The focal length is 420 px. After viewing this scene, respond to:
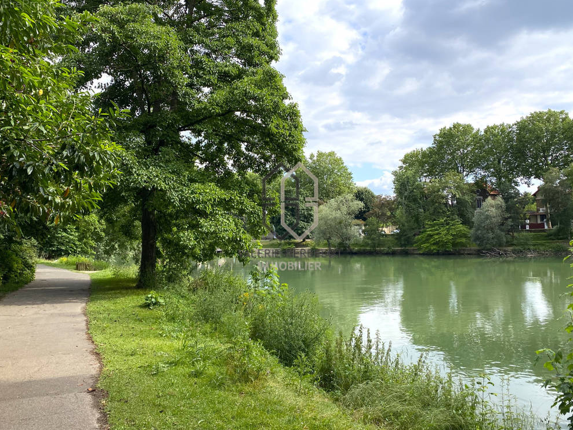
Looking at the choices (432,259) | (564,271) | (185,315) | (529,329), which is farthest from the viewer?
(432,259)

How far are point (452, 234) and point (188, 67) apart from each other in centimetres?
4126

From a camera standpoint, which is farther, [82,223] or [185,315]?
[82,223]

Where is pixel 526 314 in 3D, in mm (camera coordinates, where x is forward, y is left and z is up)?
(13904, -8091, -3357)

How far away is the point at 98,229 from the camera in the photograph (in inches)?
907

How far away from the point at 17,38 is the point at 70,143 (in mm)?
927

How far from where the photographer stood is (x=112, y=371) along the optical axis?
18.3 feet

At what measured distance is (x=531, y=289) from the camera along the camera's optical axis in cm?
1996

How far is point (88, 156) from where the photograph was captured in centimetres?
392

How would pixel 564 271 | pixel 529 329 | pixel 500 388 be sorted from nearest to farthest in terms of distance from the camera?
1. pixel 500 388
2. pixel 529 329
3. pixel 564 271

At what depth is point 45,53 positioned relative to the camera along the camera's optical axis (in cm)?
488

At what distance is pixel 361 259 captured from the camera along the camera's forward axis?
148 ft

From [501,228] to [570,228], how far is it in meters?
8.24

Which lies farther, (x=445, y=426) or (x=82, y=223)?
(x=82, y=223)

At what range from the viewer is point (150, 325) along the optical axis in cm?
844

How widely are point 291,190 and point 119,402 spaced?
4988 centimetres

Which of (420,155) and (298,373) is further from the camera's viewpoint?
(420,155)

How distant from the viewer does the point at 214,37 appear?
13.8 metres

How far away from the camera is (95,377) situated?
5362 millimetres

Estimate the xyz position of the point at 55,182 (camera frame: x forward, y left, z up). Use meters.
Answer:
(4.37, 2.41, 0.34)

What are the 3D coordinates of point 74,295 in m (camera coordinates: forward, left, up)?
(12.95, 6.57, -2.48)

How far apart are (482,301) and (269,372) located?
45.3 ft

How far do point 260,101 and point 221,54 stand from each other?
287cm
